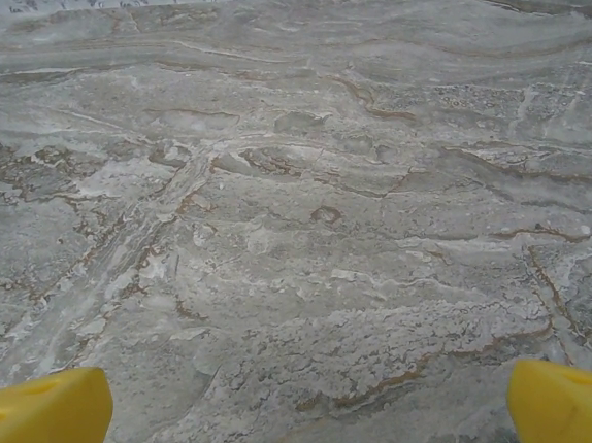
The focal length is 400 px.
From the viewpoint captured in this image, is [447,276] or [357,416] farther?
[447,276]

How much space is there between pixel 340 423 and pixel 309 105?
7.63 inches

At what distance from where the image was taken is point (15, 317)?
180mm

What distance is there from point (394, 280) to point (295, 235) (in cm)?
5.2

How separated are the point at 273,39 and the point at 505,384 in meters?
0.29

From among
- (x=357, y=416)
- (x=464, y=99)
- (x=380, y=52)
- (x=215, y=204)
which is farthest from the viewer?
(x=380, y=52)

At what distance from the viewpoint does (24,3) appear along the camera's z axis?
1.341ft

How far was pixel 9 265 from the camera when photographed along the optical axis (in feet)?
0.65

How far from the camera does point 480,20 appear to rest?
12.83 inches

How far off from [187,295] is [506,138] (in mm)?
198

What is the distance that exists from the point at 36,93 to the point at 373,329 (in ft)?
0.96

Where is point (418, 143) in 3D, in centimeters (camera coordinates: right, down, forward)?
(7.2, -4.6, 23.5)

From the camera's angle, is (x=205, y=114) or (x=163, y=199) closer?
(x=163, y=199)

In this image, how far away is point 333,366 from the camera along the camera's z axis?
0.512 feet

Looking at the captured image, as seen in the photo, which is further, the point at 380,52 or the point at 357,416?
the point at 380,52

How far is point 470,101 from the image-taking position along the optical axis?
0.26 meters

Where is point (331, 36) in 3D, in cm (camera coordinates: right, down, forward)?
(2.9, -14.8, 32.4)

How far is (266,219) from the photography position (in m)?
0.21

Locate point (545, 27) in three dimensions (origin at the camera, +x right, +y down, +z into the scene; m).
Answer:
(0.195, -0.152, 0.312)

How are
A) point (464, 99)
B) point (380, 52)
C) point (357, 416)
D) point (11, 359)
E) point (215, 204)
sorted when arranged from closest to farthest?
point (357, 416), point (11, 359), point (215, 204), point (464, 99), point (380, 52)

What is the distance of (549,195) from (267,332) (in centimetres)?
15.9

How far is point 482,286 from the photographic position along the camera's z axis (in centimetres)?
17.4

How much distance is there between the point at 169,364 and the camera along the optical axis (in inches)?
6.36
